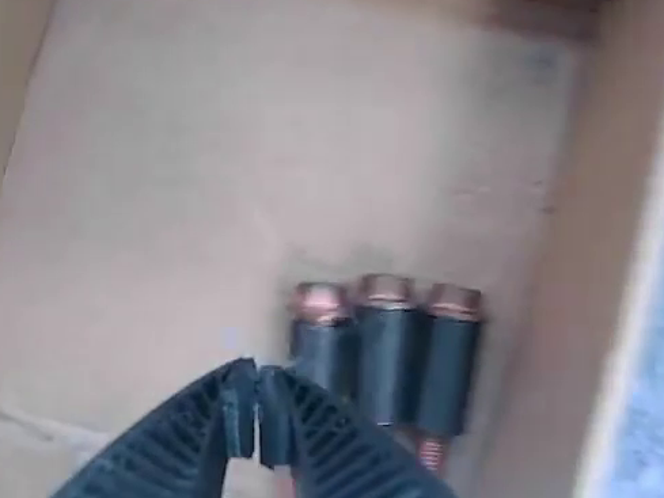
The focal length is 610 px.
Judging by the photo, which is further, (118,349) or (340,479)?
(118,349)

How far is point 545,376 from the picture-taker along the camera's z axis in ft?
0.531

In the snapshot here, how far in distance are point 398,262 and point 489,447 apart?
0.206 ft

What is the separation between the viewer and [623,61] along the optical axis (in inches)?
6.44

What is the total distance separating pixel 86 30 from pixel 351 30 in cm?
8.9

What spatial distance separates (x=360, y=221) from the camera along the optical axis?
0.657 ft

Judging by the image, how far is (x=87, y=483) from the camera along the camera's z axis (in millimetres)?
87

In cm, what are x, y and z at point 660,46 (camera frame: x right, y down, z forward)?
(7.4, -4.6, 14.2)

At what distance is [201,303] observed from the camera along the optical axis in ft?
0.664

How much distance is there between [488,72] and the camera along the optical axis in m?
0.199

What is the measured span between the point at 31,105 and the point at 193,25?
0.062 metres

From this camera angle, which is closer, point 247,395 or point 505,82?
point 247,395

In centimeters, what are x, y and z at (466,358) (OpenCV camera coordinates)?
(4.0, 3.3, 18.4)

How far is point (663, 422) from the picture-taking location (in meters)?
0.192

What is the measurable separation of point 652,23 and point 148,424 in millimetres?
143

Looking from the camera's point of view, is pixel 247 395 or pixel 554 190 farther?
pixel 554 190

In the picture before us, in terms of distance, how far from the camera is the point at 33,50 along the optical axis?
0.685 ft

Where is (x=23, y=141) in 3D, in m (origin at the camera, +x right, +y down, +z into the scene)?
(-0.105, -0.036, 0.209)

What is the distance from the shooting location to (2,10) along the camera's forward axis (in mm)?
191

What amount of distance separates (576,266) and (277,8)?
0.408ft

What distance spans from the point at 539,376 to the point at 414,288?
48 millimetres
